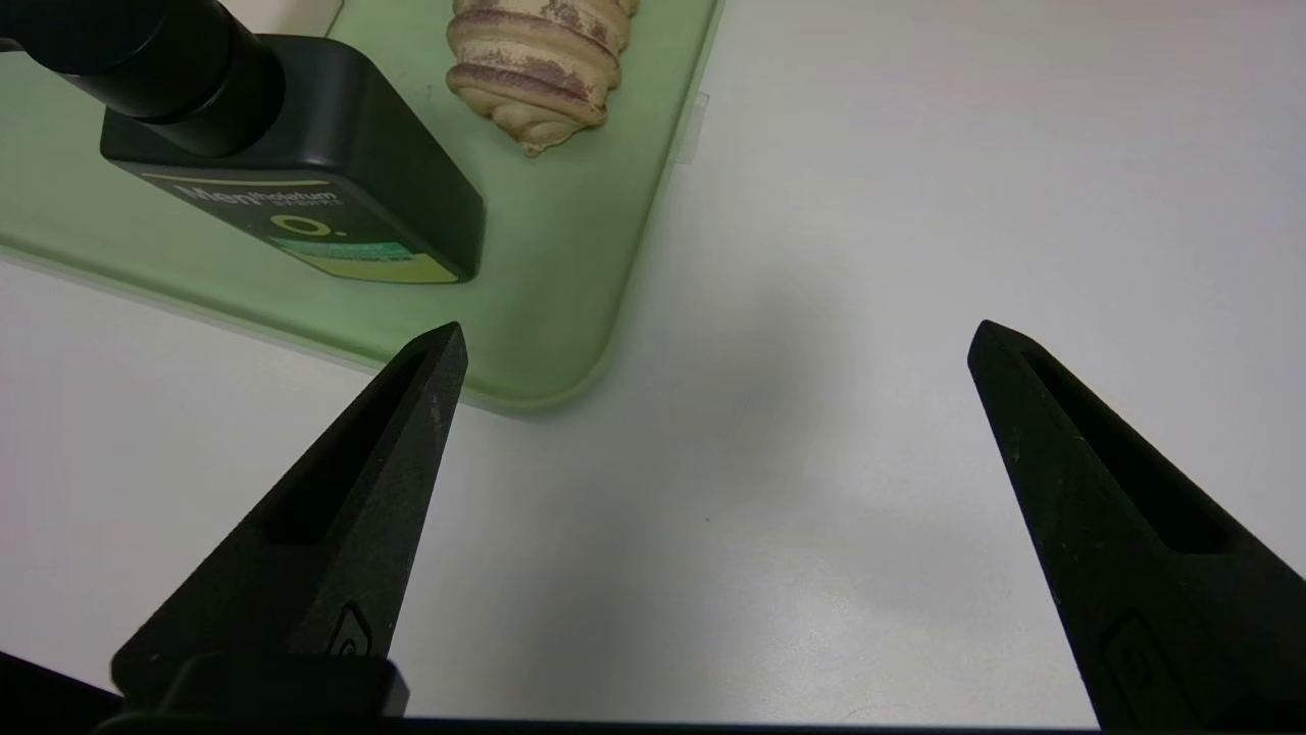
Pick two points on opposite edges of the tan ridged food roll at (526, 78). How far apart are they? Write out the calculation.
Real size ~ 6.2 cm
Opposite edges: (447, 78), (620, 78)
Size in the image = 620 - 447 = 173 px
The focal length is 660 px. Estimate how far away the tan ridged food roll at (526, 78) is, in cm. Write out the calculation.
Distance from the camera = focal length * real size / size in the image = 660 * 6.2 / 173 = 23.7 cm
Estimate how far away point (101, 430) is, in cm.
25.8
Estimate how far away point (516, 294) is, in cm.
25.1
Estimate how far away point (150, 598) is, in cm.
24.6
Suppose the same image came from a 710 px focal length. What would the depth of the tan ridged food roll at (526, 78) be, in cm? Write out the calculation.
Distance from the camera = focal length * real size / size in the image = 710 * 6.2 / 173 = 25.4 cm
